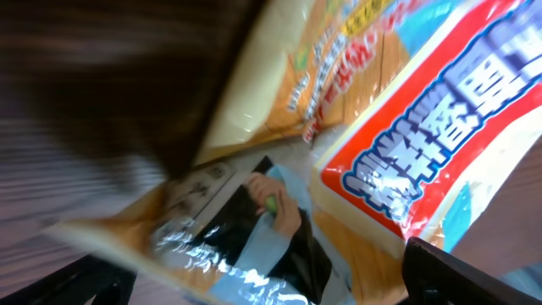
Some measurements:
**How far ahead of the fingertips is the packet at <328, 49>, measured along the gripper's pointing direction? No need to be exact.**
around 2 cm

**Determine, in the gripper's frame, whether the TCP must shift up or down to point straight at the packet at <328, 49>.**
up

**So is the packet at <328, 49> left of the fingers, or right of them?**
right

